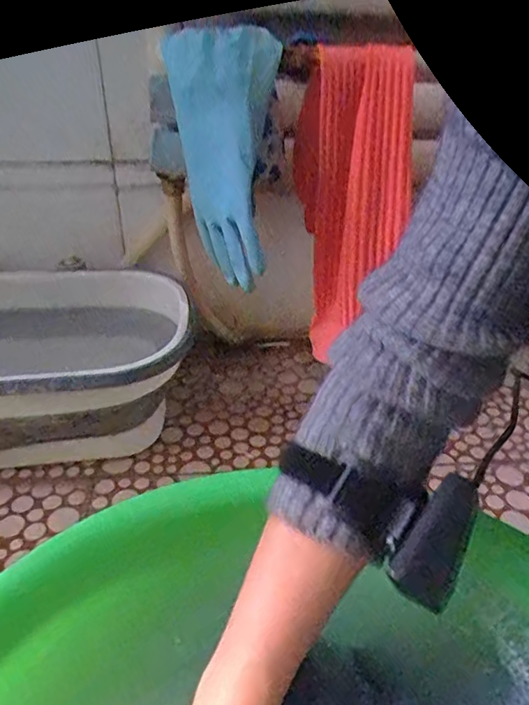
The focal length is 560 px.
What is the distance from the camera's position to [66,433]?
0.62 metres

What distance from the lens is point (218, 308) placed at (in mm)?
864

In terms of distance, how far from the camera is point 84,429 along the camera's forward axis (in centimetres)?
63.0

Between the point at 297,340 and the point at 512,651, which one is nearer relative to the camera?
the point at 512,651

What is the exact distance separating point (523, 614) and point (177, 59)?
524 millimetres

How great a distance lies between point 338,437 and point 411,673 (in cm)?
17.1

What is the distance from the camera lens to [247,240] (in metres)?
0.56

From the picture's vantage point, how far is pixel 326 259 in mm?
641

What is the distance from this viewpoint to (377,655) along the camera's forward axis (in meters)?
0.36

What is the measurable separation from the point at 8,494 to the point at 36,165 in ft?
1.33

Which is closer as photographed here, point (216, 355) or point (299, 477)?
point (299, 477)

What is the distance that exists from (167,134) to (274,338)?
15.16 inches

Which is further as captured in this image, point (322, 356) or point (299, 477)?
point (322, 356)

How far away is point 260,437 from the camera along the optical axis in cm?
73.4

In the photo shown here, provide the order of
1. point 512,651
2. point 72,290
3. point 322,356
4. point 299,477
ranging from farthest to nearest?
point 72,290 → point 322,356 → point 512,651 → point 299,477

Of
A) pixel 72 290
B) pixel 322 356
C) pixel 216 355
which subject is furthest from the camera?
pixel 216 355

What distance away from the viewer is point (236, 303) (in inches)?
34.69

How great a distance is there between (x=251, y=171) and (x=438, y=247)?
30.7 cm

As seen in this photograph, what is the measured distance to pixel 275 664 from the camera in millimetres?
306

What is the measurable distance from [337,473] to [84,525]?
194mm

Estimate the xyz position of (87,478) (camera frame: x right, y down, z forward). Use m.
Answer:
(-0.212, 0.151, 0.668)

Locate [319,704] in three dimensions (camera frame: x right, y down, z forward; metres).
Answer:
(0.033, 0.213, 0.338)

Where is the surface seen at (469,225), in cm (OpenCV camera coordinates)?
(9.9, -6.1, 27.1)
